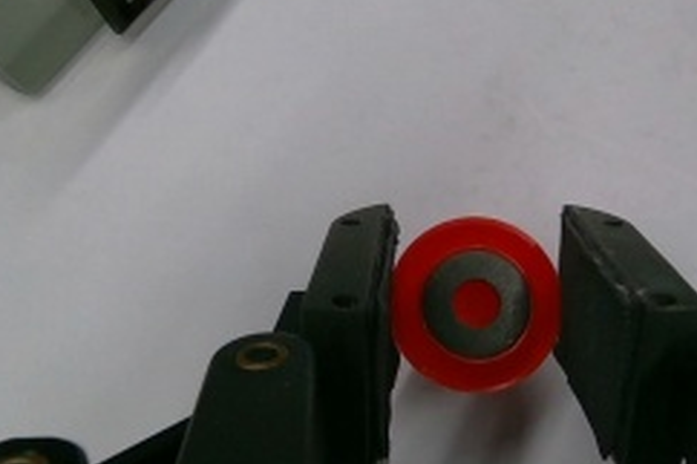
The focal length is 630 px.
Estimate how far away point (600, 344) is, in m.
0.085
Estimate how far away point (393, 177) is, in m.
0.139
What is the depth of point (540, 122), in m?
0.143
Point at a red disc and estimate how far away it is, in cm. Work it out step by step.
Location: (468, 234)
Edge pixels: (476, 217), (476, 390)
Size in the image = 390 - 217 = 173 px
Actual size ≈ 2.6 cm
Depth = focal length · actual size / size in the image = 630 · 2.6 / 173 = 9.5 cm
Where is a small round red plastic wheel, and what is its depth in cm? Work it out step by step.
Location: (473, 278)
Edge pixels: (476, 217), (476, 390)
Size in the image = 390 - 217 = 173 px
Actual size ≈ 2.6 cm
Depth = focal length · actual size / size in the image = 630 · 2.6 / 173 = 9.5 cm
